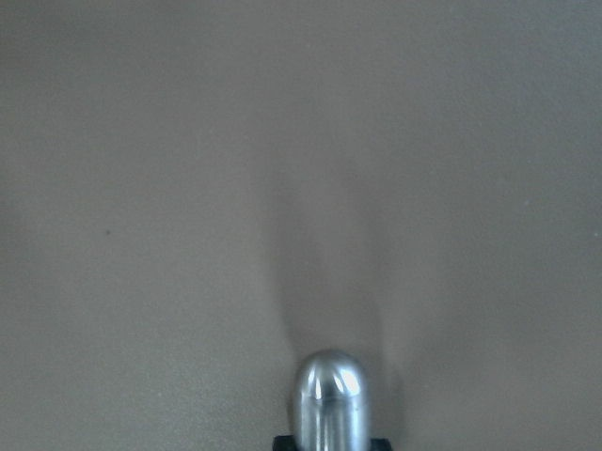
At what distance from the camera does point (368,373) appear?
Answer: 153 mm
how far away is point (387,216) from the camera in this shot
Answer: 142 mm
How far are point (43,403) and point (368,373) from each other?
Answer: 122 mm
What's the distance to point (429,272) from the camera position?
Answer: 145 mm
